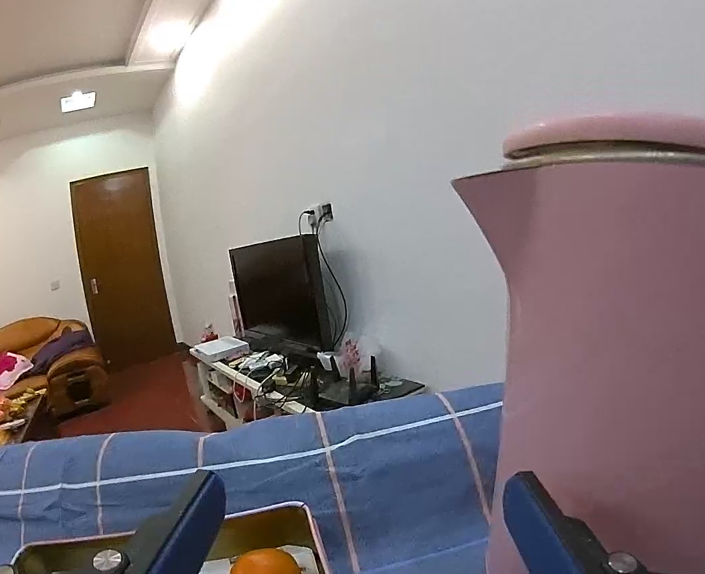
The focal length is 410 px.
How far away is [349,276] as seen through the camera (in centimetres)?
160.1

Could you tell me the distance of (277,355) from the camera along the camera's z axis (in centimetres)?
176.8

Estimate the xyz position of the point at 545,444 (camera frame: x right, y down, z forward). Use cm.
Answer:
(7.0, 5.4, 12.8)

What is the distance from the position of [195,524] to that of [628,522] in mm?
134

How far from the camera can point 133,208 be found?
3951mm

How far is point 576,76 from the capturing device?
30.51 inches

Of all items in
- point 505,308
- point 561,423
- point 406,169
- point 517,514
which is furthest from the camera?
point 406,169

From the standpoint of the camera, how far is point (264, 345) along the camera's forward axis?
1.934 meters

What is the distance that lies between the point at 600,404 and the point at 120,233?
457.4 centimetres

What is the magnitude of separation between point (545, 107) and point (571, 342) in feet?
3.180

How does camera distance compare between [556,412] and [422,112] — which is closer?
[556,412]

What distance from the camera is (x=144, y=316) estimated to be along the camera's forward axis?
4.025m

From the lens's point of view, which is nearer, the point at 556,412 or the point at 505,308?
the point at 556,412

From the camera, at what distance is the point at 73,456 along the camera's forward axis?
257mm

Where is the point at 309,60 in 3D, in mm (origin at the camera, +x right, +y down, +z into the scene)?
(-185, -993, 1586)

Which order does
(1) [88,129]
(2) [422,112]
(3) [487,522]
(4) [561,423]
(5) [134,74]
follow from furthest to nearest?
(1) [88,129] > (5) [134,74] > (2) [422,112] > (3) [487,522] > (4) [561,423]

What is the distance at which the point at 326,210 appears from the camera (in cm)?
165.2

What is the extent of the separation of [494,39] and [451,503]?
111.8 cm

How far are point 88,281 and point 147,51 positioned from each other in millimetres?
2325

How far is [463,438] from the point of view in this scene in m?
0.254

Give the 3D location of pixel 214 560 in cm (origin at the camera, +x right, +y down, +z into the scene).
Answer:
(-8.7, 16.2, 20.1)

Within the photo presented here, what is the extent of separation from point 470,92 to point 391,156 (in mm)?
370

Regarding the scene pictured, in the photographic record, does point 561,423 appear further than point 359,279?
No
